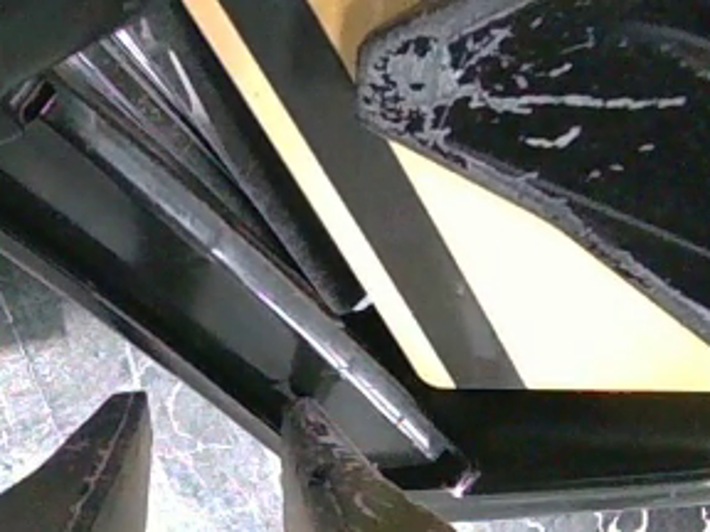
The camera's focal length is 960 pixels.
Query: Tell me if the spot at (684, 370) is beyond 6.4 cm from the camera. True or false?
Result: true
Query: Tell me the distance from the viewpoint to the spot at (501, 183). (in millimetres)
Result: 110 mm
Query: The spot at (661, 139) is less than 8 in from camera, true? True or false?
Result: true
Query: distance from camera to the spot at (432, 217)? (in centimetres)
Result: 12.9 cm
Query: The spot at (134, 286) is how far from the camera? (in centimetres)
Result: 12.5 cm
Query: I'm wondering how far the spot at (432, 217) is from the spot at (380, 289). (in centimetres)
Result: 1.4 cm
